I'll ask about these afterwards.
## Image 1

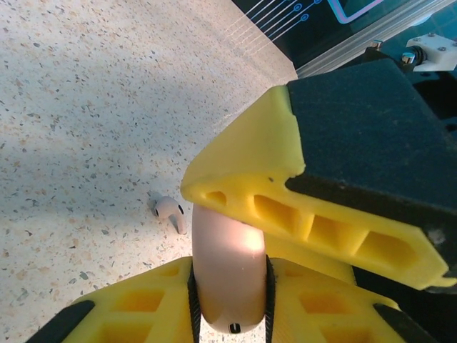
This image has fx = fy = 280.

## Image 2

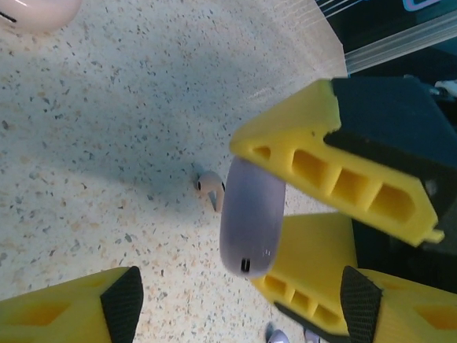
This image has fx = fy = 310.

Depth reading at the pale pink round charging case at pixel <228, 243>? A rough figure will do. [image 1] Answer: 0.07 m
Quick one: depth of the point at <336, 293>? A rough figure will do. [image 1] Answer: 0.07 m
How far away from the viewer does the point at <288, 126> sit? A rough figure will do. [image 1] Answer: 0.06 m
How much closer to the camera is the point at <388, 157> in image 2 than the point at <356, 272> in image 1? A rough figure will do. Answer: 0.04 m
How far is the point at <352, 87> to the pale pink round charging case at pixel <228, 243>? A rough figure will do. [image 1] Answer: 0.05 m
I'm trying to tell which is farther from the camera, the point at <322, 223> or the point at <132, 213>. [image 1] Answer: the point at <132, 213>
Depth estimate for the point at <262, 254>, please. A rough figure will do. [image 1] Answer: 0.08 m
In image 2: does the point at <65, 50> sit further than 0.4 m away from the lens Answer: no
